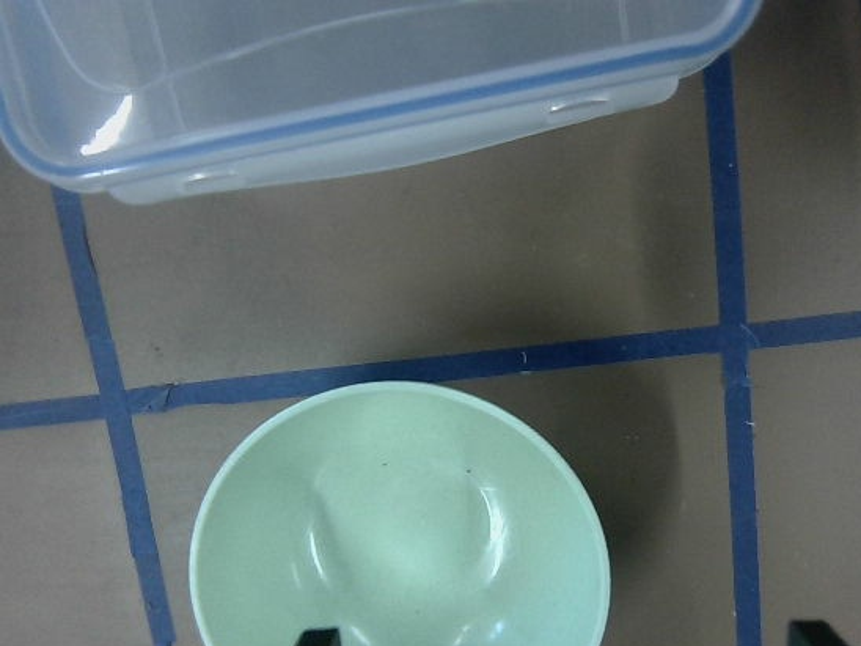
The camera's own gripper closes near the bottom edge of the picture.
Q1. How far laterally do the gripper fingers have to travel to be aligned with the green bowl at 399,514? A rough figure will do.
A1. The left-right offset of the green bowl at 399,514 with respect to the end effector is 5 cm left.

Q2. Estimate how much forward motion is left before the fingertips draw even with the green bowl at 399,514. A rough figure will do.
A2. The forward offset of the green bowl at 399,514 from the gripper's fingertips along the tool axis is 12 cm.

